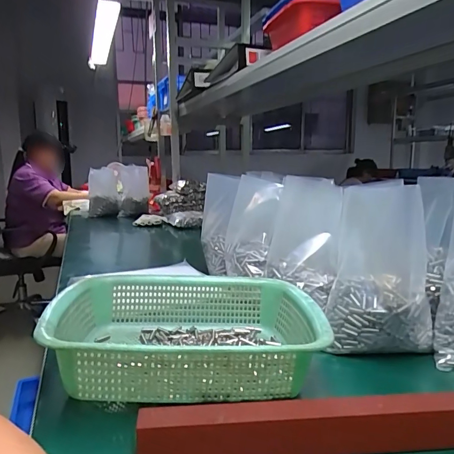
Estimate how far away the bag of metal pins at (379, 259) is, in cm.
56.4
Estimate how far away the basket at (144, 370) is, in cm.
47.6
